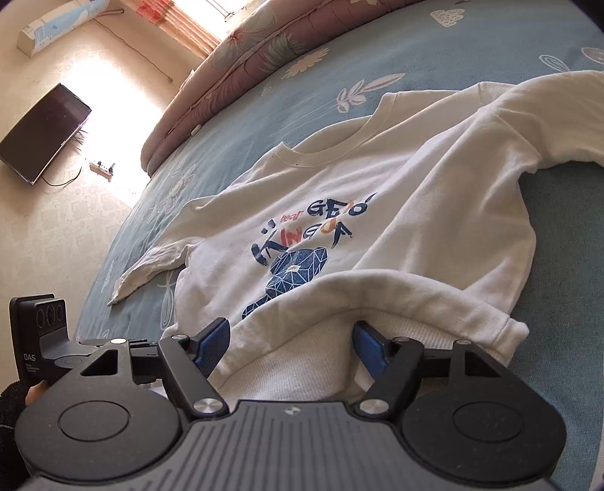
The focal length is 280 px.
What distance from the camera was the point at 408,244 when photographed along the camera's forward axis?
15.6 centimetres

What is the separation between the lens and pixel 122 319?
1.675ft

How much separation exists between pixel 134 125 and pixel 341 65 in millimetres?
2041

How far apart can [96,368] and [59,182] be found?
2.03 meters

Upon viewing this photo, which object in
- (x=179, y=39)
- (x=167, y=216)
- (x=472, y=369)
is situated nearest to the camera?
(x=472, y=369)

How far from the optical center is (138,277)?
0.51 metres

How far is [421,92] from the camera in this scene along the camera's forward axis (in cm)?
21.8

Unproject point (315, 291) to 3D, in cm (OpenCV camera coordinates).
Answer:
(1.3, 1.8, 15.9)

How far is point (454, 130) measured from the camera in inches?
6.18

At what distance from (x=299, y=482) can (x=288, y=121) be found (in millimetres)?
491

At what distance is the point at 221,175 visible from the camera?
500 mm

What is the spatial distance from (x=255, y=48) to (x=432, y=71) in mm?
713

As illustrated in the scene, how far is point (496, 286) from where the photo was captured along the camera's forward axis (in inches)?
4.94

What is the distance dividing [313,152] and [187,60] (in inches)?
108.51

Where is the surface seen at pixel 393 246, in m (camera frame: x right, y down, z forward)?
(0.061, -0.008, 0.162)

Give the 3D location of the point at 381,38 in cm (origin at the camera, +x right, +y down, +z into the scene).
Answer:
(17.7, -43.6, 40.7)

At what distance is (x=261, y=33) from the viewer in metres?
0.66

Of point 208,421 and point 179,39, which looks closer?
point 208,421

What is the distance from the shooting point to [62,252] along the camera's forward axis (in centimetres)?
132.8

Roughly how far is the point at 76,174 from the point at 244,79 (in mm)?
1454

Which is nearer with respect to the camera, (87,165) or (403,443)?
(403,443)

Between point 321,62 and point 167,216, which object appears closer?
point 321,62

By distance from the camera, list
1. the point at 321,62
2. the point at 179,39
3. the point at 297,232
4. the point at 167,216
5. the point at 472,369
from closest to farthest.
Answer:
the point at 472,369 → the point at 297,232 → the point at 321,62 → the point at 167,216 → the point at 179,39
